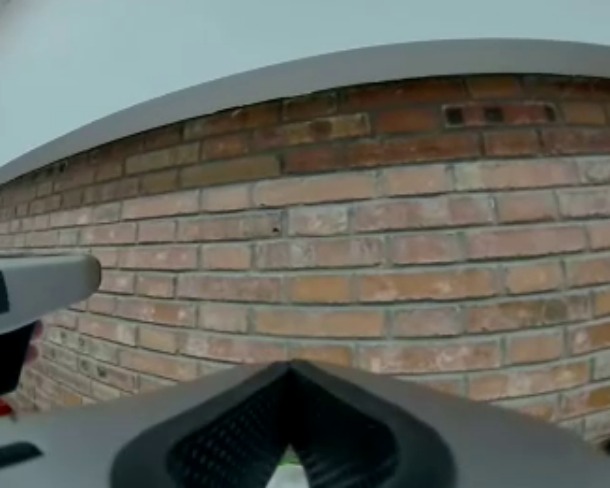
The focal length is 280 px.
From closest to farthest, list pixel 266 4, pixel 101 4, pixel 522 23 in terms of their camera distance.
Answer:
pixel 522 23 < pixel 266 4 < pixel 101 4

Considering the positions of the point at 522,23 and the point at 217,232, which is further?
the point at 217,232

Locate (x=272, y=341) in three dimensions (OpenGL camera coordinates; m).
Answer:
(-0.056, -0.170, -0.480)

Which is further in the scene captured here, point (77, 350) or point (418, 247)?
point (77, 350)

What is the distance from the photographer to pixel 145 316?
55.1 centimetres

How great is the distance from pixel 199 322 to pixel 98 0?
3.060 ft

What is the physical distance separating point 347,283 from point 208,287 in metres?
0.259

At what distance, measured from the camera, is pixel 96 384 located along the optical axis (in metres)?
0.577

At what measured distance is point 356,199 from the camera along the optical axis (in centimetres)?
46.5

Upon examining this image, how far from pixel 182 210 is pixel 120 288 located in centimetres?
24.7

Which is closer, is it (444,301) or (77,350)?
(444,301)

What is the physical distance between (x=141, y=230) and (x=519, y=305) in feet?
2.421

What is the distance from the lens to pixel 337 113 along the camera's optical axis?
1.576 ft

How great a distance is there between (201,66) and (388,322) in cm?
52.2

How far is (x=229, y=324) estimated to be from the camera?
19.75 inches

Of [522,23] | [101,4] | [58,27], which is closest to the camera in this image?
[522,23]

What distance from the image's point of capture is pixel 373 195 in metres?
0.458

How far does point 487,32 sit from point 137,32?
66.1 cm

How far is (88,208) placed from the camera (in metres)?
0.628

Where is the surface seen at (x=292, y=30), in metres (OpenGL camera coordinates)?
(-0.016, 0.328, -0.367)

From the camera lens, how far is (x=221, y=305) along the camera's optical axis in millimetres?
508

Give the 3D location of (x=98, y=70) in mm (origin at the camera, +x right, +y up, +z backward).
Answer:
(-466, 388, -476)

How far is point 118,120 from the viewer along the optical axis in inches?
18.73
